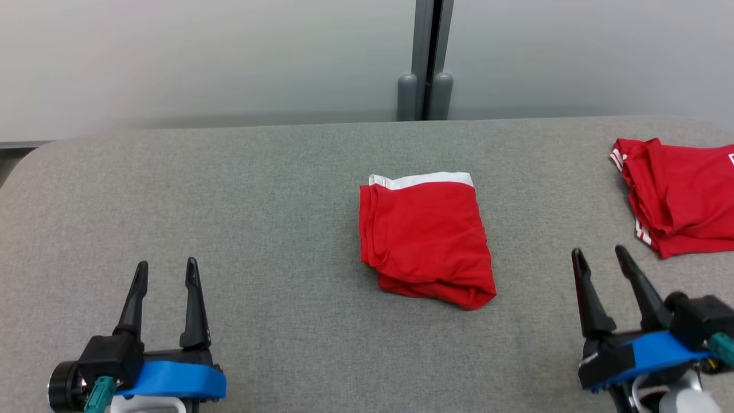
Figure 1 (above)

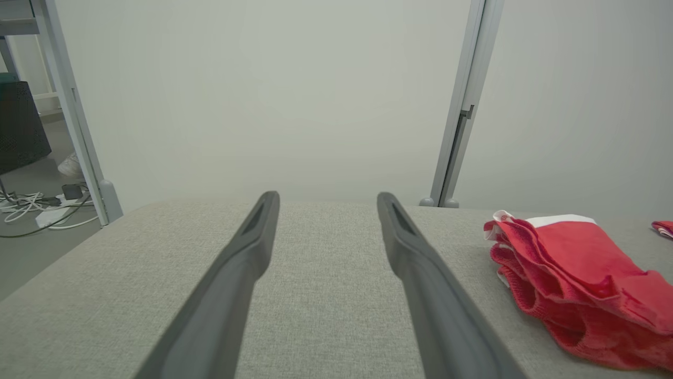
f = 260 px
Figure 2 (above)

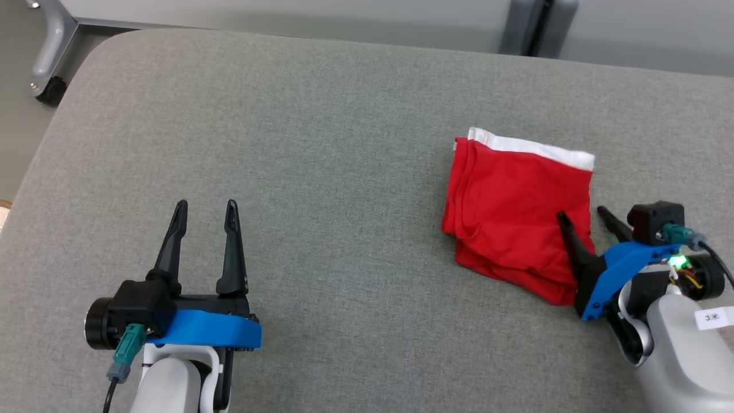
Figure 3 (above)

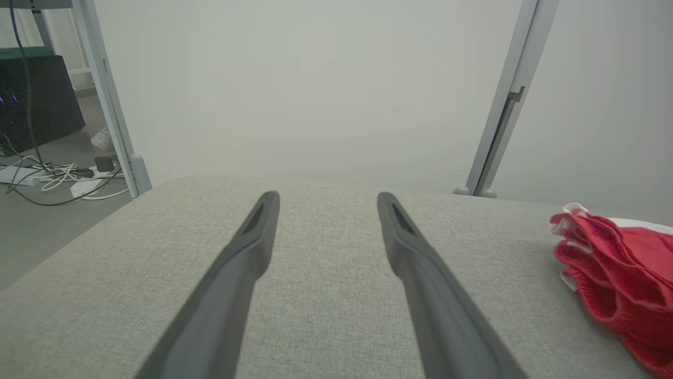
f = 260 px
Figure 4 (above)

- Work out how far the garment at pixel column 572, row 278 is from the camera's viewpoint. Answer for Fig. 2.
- 0.195 m.
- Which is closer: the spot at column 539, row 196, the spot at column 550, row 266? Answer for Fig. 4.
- The spot at column 550, row 266.
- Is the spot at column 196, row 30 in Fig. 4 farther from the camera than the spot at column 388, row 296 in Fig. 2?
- Yes.
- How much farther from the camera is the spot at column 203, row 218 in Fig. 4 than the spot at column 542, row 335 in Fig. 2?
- 0.101 m.
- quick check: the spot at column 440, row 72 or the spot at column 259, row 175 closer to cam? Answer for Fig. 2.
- The spot at column 440, row 72.
